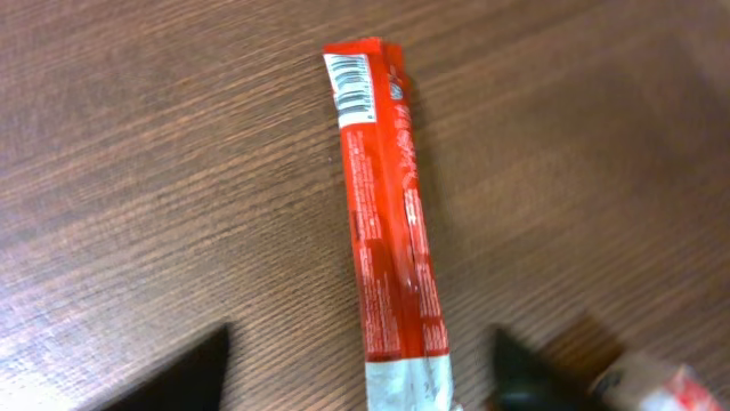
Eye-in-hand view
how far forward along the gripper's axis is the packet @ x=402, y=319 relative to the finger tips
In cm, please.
2.2
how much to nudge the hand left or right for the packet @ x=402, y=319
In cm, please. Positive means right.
+1.3
